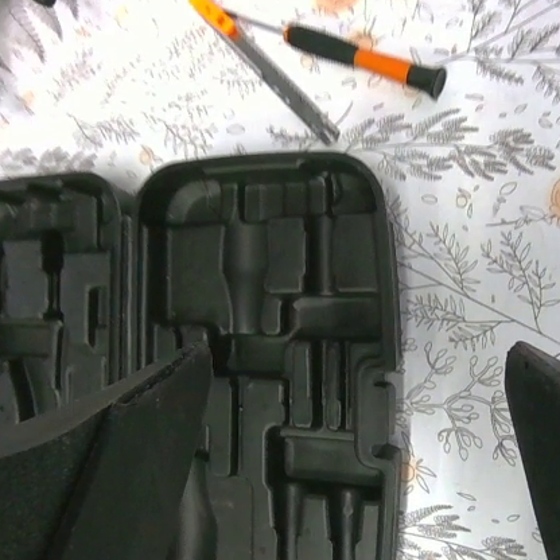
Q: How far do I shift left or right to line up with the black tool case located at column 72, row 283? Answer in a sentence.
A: With respect to the gripper tips, the lateral displacement of the black tool case located at column 72, row 283 is 0.166 m to the left.
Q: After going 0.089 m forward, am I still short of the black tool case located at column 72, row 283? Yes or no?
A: Yes.
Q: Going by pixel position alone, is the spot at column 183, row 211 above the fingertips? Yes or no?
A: Yes.
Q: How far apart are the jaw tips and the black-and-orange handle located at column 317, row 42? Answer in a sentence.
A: The Euclidean distance from the gripper fingertips to the black-and-orange handle located at column 317, row 42 is 0.203 m.
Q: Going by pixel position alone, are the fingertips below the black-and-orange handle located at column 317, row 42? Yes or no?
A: Yes.
